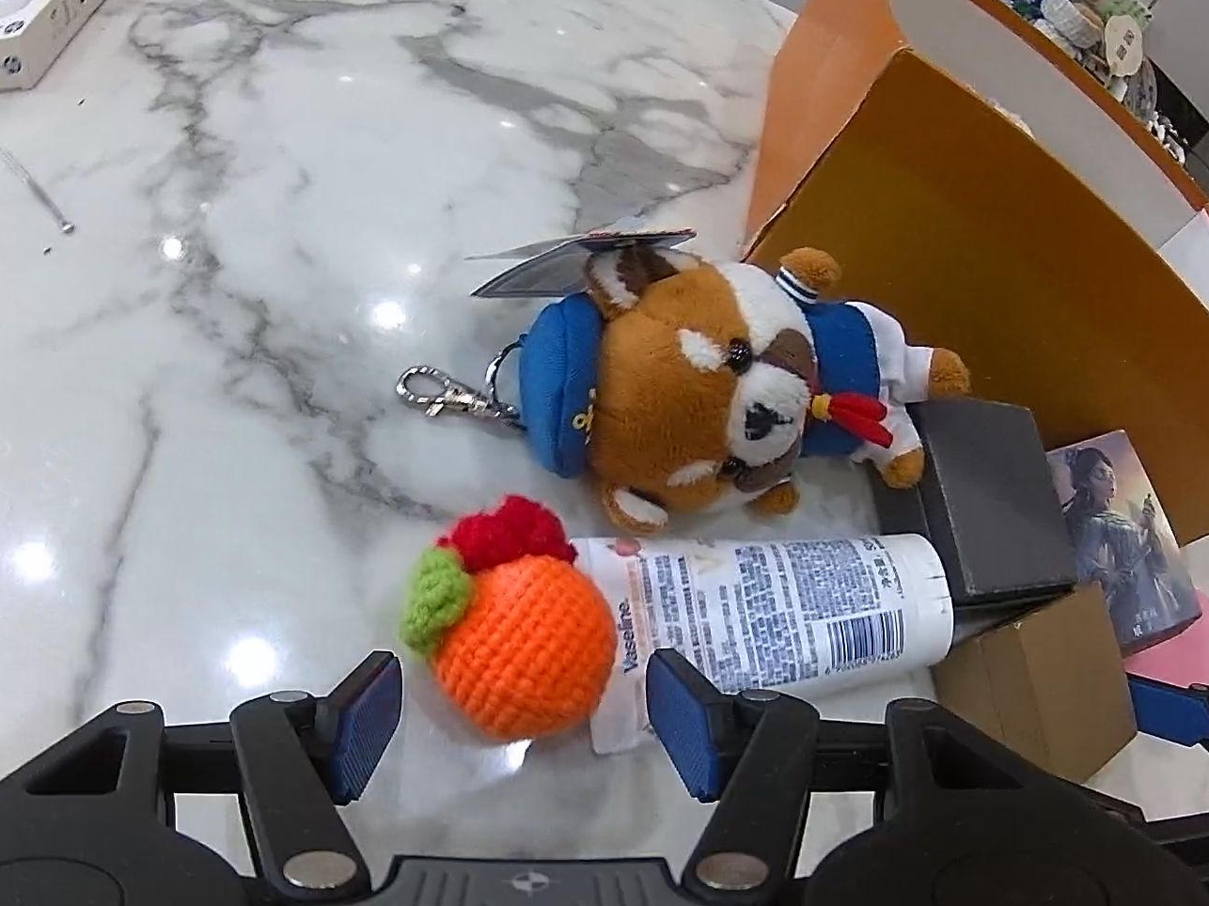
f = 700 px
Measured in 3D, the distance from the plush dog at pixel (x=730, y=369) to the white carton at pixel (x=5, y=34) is 31.4 cm.
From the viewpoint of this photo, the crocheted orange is 14.4 cm away.
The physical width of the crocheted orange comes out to 4.0 cm.
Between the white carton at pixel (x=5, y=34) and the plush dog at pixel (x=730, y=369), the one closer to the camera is the plush dog.
